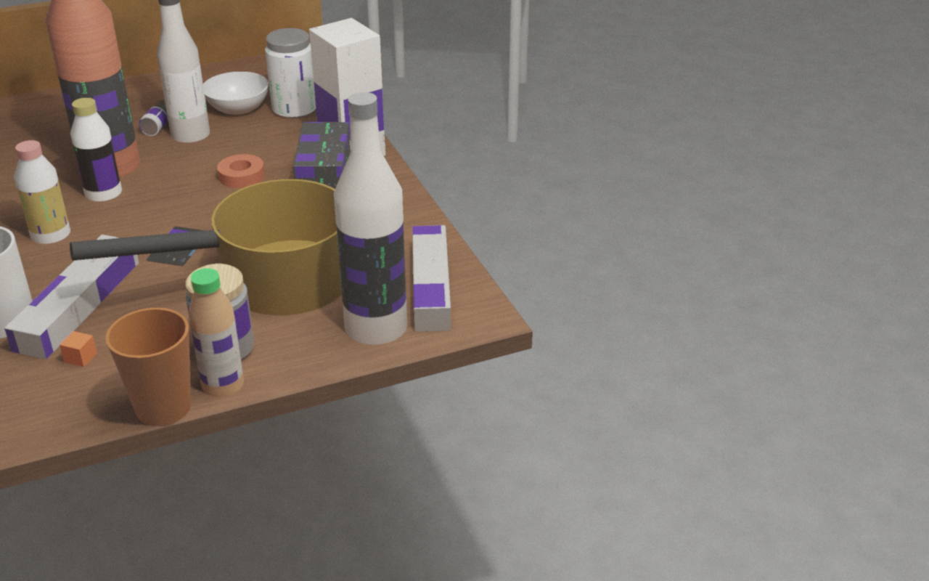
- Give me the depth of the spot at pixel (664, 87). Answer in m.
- about 3.40 m
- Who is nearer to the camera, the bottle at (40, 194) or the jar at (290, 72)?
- the bottle
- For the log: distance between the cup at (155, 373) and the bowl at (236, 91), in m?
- about 0.81 m
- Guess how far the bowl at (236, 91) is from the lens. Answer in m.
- about 1.84 m
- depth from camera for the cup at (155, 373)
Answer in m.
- about 1.15 m
